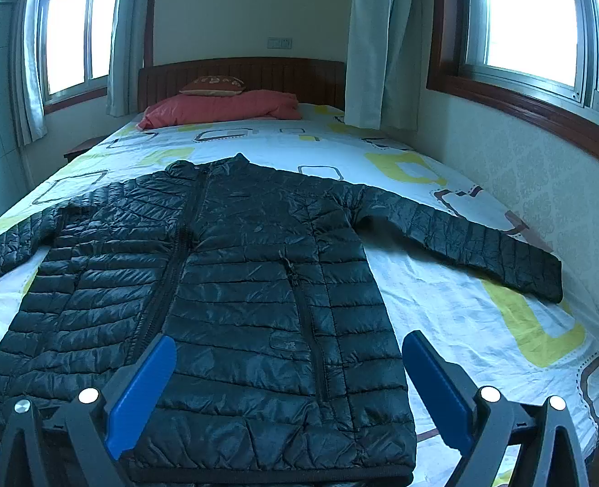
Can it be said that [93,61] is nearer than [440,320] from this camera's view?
No

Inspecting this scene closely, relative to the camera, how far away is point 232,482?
0.134 m

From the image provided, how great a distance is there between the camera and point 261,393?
201mm

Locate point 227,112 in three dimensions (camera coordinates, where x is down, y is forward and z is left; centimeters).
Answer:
(-64.7, 125.3, 34.1)

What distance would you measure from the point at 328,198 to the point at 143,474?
48.0 centimetres

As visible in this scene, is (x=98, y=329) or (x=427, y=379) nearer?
(x=427, y=379)

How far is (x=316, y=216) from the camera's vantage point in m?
0.459

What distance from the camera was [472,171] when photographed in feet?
2.366

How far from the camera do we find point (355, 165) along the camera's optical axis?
748mm

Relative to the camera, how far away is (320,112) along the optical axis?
58.77 inches

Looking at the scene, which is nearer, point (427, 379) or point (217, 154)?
point (427, 379)

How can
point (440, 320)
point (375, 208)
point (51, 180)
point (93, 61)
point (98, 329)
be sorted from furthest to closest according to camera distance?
point (93, 61)
point (51, 180)
point (375, 208)
point (440, 320)
point (98, 329)

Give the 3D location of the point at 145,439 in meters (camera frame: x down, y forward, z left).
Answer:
(0.139, 0.144, 0.109)

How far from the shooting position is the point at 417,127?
3.205 feet

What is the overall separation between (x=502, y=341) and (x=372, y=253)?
0.760 ft

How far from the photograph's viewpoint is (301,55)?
1.529 m

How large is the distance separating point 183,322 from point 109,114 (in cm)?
183.6

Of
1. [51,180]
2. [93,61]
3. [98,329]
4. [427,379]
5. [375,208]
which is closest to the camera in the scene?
[427,379]

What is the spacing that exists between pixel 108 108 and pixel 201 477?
2.003 meters

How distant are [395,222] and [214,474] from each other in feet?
1.340

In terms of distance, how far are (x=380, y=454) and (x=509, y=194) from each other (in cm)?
70.6

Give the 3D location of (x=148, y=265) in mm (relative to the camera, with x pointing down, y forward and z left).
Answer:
(26, 331, 196)

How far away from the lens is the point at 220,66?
57.47 inches
